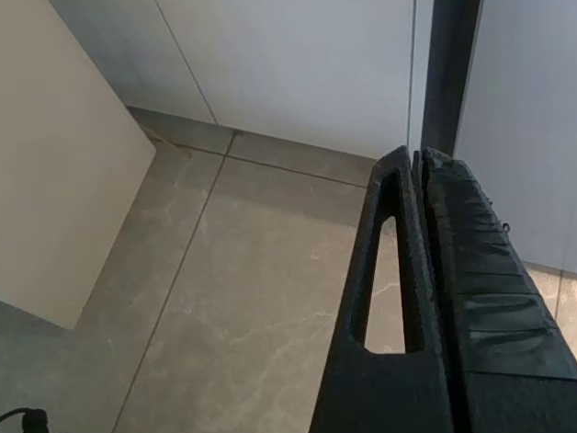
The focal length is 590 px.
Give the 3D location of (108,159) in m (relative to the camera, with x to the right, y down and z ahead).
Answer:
(-0.239, -0.078, 0.831)

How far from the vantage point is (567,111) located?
0.498m

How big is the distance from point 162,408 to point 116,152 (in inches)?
14.56

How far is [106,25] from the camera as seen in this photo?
2.558 ft

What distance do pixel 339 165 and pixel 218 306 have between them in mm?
291

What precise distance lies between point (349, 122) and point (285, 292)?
0.280 m

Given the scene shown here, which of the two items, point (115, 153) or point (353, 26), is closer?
point (353, 26)

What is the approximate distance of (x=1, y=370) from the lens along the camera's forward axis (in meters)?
0.947

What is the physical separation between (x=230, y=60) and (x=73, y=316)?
16.37 inches

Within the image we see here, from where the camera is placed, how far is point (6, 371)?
94.5 centimetres

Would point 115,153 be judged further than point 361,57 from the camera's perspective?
Yes

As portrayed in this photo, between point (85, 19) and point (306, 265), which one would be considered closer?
point (85, 19)

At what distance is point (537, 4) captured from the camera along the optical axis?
401mm

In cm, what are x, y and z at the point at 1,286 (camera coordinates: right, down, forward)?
(-32.2, 7.8, 71.9)

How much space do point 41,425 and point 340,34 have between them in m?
0.557

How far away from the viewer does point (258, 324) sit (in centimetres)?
89.9

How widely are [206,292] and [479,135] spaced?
51.0 centimetres

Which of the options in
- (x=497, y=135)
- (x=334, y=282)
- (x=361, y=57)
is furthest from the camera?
(x=334, y=282)

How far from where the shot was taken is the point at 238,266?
93.2 centimetres

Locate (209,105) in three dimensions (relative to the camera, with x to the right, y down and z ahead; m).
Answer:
(-0.113, -0.164, 0.883)

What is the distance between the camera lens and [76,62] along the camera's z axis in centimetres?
71.9

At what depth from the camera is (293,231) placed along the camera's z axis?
3.071ft

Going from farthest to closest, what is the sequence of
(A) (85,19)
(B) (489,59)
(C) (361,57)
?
(A) (85,19) > (C) (361,57) > (B) (489,59)
